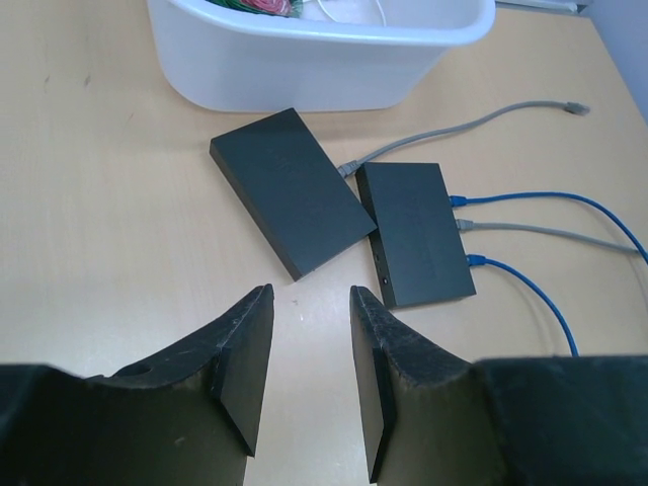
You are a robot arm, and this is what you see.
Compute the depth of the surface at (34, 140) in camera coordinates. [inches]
13.7 in.
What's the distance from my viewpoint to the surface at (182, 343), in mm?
91 mm.
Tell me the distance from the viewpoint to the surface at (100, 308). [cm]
32.2 cm.
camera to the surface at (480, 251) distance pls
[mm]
471 mm.
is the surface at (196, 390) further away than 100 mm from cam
Nope.
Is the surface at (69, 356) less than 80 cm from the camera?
Yep.
